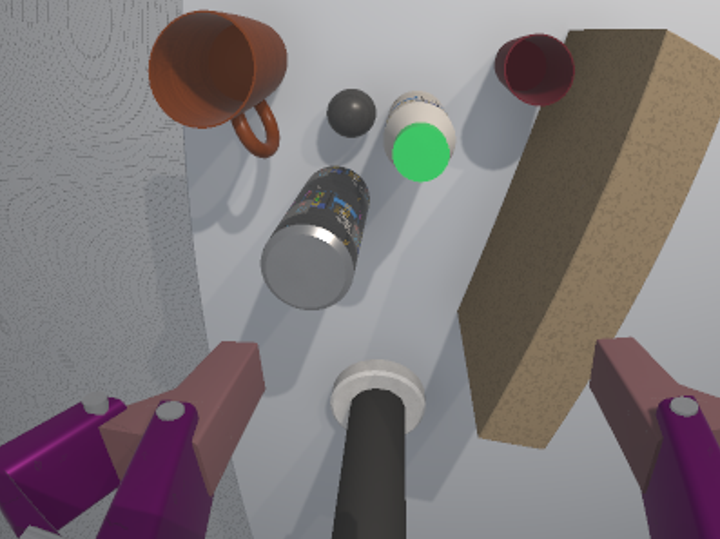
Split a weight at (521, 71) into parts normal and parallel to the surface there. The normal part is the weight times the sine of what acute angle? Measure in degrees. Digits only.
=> 90
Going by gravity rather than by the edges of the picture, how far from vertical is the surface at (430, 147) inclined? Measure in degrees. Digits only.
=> 90
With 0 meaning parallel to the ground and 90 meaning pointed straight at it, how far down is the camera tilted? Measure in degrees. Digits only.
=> 63
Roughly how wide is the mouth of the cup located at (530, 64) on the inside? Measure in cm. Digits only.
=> 4.5
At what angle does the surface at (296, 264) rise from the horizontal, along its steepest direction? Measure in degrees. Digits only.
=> 0
